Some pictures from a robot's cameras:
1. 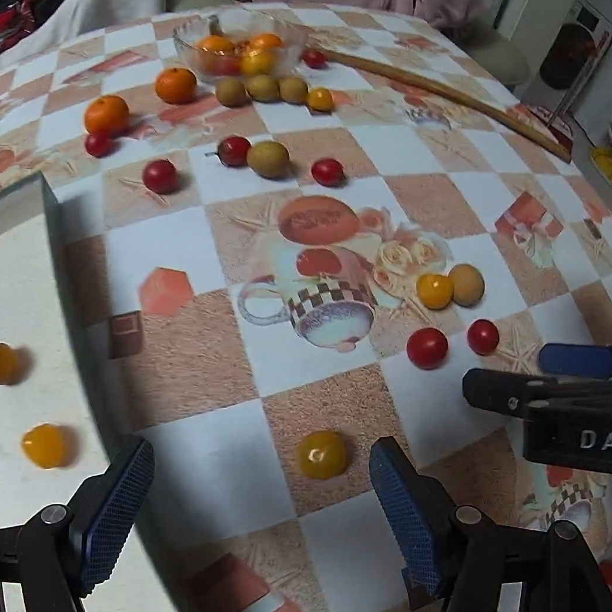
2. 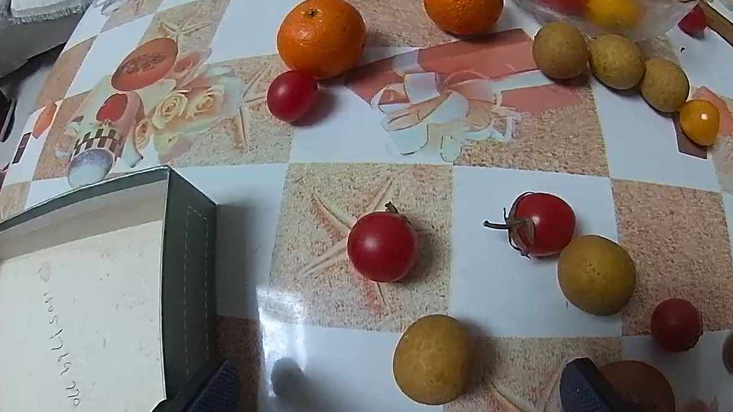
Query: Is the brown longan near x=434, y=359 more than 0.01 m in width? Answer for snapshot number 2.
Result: Yes.
